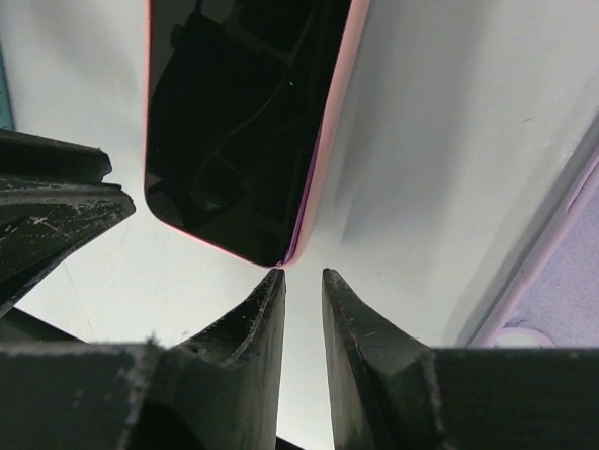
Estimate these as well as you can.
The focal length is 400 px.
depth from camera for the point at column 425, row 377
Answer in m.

0.033 metres

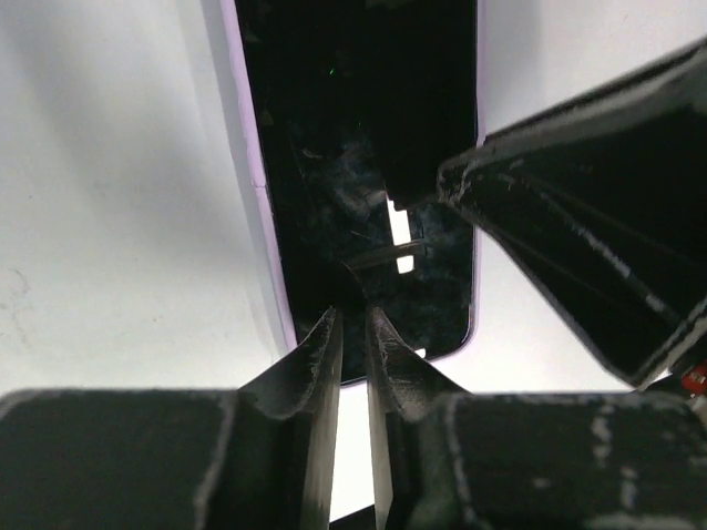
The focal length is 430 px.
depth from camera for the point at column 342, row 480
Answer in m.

0.193 metres

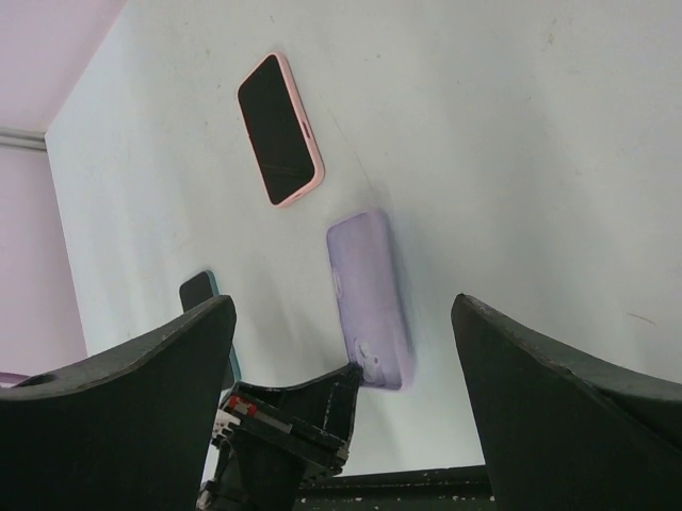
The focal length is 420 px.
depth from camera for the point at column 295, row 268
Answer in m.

0.428 metres

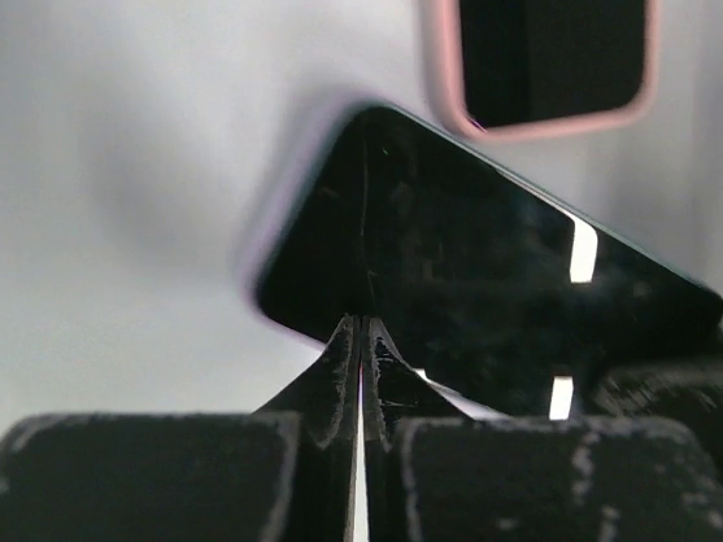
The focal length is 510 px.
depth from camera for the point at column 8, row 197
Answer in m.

0.126 metres

